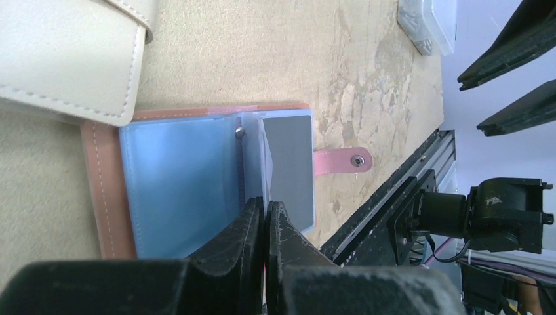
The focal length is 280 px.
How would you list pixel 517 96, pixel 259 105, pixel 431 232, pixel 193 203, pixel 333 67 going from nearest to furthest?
pixel 193 203
pixel 259 105
pixel 333 67
pixel 431 232
pixel 517 96

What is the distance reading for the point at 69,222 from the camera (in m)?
0.12

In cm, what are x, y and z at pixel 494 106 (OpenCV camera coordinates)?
(43.5, -10.6, 57.1)

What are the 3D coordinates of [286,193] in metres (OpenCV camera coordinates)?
(0.003, 0.025, 0.199)

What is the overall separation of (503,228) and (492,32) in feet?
1.31

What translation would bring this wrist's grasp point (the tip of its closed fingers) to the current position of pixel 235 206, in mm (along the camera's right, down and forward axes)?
(-19, 3, 13)

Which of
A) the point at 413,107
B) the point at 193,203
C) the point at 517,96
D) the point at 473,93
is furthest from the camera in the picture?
the point at 473,93

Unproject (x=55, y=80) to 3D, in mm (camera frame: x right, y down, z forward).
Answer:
(-72, -25, 89)

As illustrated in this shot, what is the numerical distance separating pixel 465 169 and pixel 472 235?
0.34 m

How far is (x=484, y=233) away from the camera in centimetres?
34.9

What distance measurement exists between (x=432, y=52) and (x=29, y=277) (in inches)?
20.80

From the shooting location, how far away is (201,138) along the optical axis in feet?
0.48

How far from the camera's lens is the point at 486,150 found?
0.61 metres

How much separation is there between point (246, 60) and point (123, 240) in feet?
0.42

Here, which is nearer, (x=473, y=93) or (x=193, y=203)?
(x=193, y=203)

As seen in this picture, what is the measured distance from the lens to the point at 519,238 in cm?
33.2

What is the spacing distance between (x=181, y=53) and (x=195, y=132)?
0.05m

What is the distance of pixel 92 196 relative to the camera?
0.12m

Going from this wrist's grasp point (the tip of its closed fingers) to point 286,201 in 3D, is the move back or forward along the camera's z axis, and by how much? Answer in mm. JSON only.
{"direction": "forward", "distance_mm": 52}

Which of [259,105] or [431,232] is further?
[431,232]

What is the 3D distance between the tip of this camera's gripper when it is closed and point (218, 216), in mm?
29

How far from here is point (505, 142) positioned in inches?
22.86

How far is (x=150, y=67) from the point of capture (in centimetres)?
14.0

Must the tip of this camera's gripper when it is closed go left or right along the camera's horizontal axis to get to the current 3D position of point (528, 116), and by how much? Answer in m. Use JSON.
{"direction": "right", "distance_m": 0.122}

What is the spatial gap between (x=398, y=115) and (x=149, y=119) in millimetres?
349

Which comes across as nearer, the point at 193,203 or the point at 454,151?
the point at 193,203

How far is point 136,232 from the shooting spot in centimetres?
12.5
